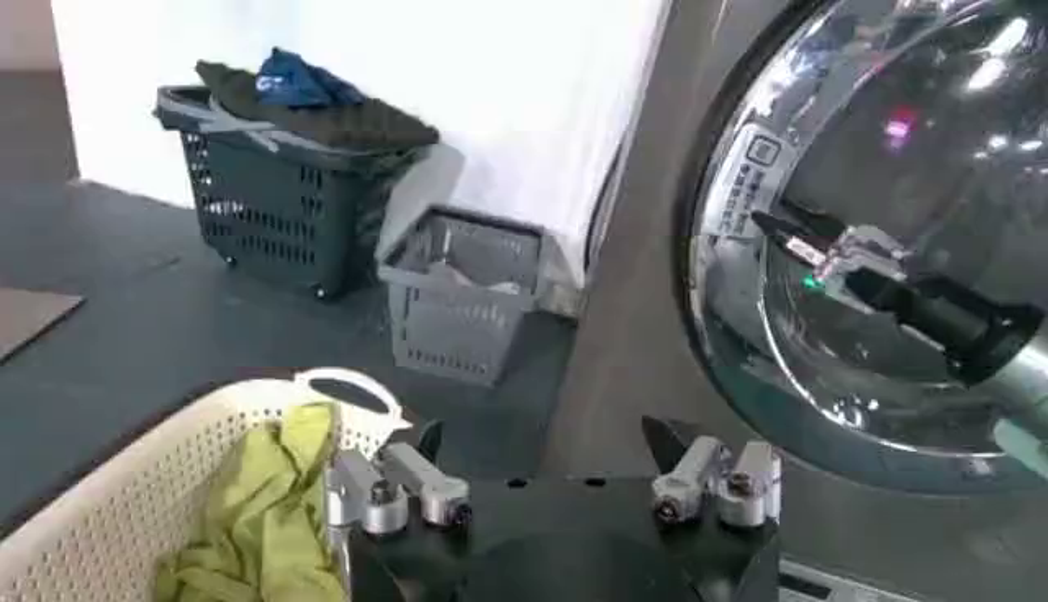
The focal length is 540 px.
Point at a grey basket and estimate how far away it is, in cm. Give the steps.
Pixel: (438, 283)
Endpoints: (380, 277), (527, 310)
Size in pixels = √((527 - 380)² + (310 - 277)²) = 151 px
Physical size ≈ 26.5 cm
Distance = focal length × physical size / size in pixels = 540 × 26.5 / 151 = 94.8 cm
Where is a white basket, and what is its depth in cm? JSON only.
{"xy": [82, 555], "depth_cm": 46.3}
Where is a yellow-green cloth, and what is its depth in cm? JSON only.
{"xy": [252, 558], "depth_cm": 57.2}
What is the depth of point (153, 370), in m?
0.88
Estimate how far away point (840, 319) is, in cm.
59.2
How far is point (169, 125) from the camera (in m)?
1.07
